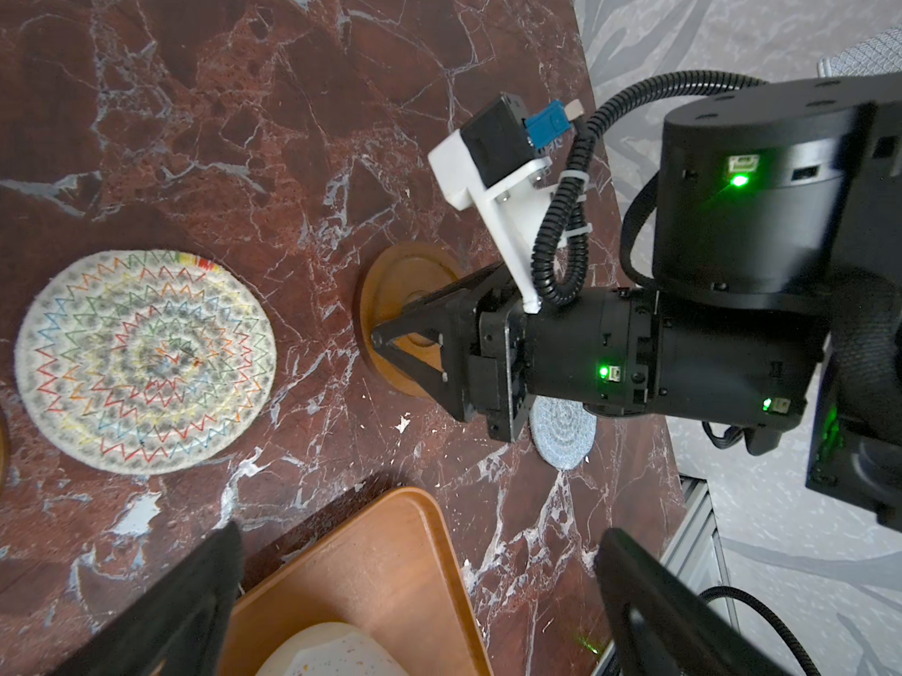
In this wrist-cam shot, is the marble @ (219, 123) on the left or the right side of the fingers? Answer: left
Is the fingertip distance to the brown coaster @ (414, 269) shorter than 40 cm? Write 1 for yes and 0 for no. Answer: 1
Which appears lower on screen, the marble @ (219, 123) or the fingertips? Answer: the fingertips
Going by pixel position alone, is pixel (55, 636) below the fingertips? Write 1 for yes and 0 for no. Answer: 1
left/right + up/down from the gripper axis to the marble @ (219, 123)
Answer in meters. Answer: left: 0.112 m; up: 0.088 m
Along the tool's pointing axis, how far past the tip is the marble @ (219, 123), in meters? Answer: approx. 0.191 m
